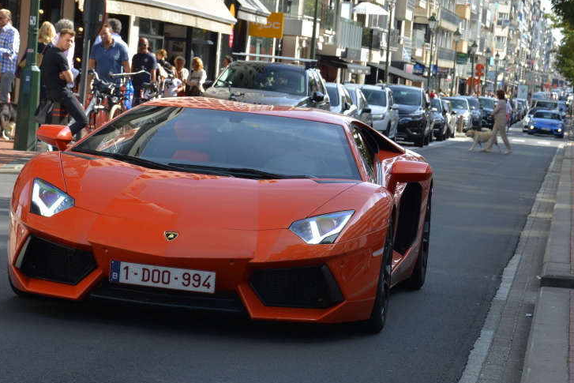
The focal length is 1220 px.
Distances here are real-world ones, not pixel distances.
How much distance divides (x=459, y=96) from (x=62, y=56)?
1650 inches

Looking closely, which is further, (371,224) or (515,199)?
(515,199)

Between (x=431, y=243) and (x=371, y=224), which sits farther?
(x=431, y=243)

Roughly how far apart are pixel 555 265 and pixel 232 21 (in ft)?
65.2

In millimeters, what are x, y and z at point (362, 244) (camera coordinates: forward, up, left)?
(6648, -287, -408)

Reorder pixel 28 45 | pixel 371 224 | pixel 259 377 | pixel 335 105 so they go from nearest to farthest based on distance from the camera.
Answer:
pixel 259 377
pixel 371 224
pixel 28 45
pixel 335 105

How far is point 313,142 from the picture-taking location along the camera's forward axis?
7616 millimetres

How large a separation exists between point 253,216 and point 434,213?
28.9 feet

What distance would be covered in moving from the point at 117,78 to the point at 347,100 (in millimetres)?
7322

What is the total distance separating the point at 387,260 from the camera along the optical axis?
7.10 metres

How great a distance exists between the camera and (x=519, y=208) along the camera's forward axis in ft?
57.3

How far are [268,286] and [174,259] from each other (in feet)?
1.74

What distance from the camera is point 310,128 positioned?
7787mm

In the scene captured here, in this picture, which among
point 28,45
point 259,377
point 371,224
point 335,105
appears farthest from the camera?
point 335,105

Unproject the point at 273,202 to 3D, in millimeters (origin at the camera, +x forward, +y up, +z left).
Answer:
(6659, -60, 73)

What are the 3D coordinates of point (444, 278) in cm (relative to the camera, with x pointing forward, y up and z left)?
(984, -70, -127)

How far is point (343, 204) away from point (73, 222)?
147 centimetres

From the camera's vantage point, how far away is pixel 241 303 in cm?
638

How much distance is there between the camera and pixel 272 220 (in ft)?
21.4

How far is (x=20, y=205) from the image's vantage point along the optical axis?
671 cm

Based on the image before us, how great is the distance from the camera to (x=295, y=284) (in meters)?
6.46

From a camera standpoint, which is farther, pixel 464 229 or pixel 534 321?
pixel 464 229

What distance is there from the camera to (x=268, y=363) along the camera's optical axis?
607cm
